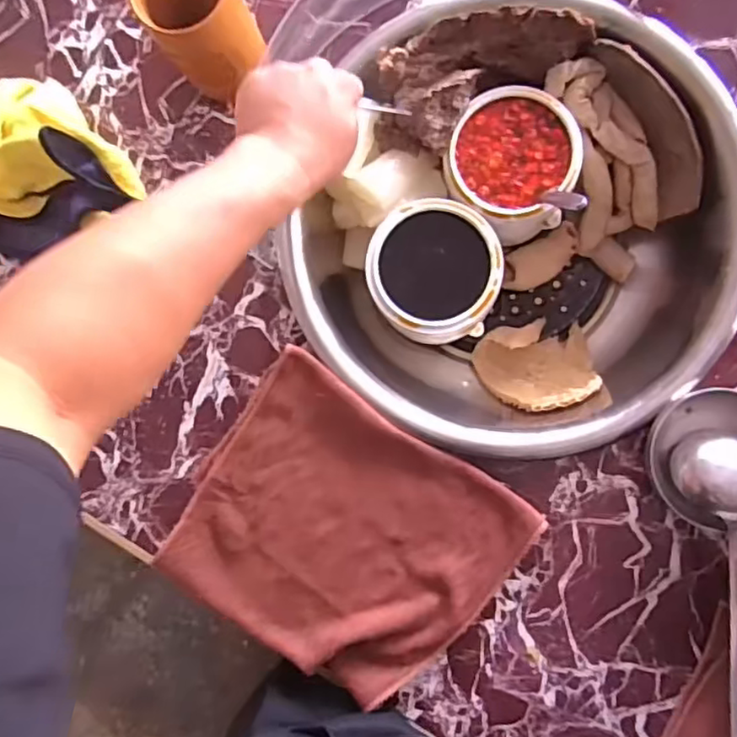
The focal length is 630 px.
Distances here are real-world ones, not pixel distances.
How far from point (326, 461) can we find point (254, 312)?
0.159 meters

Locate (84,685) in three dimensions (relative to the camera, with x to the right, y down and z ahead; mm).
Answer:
(-625, 701, 1470)

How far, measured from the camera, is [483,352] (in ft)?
2.267

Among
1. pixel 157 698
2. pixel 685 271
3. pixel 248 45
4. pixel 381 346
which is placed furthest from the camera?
pixel 157 698

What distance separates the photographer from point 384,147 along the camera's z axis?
61.0 centimetres

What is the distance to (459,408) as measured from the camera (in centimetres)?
70.7

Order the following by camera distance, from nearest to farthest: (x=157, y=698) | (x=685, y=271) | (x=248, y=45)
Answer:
(x=248, y=45) < (x=685, y=271) < (x=157, y=698)

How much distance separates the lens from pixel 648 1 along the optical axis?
1.900 feet

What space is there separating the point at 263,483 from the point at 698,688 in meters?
0.426

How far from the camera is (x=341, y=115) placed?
18.15 inches

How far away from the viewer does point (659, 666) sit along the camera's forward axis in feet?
1.833

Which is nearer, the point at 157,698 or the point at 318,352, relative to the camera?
the point at 318,352

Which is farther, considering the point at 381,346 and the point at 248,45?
the point at 381,346

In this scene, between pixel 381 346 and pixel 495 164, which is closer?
pixel 495 164

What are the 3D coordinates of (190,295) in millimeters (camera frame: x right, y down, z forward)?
(-107, -45, 391)

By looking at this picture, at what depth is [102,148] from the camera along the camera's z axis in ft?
2.041

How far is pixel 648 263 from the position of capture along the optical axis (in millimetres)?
661

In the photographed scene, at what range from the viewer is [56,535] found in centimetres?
24.0

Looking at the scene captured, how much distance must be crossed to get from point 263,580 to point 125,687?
1084 mm

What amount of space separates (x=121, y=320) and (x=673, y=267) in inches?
20.98

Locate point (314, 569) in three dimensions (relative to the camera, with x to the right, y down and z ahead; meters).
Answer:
(-0.048, 0.184, 0.595)

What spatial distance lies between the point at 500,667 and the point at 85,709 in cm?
124.1

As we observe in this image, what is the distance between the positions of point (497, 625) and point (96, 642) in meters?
1.229
